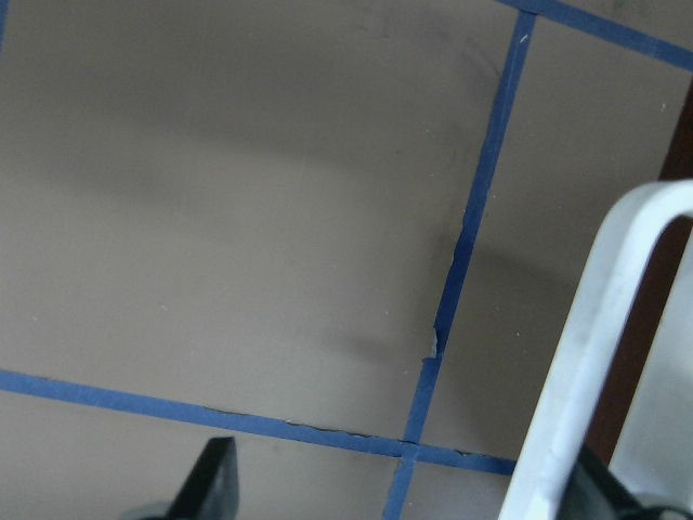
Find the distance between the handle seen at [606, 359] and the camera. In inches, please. About 5.6 in from the camera.
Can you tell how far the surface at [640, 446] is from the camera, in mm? The camera is 204 mm from the surface at [640, 446].
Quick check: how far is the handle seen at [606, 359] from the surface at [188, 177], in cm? ~19.1 cm
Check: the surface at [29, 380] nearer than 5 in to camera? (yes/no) No.
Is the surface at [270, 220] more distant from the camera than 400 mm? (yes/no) No.
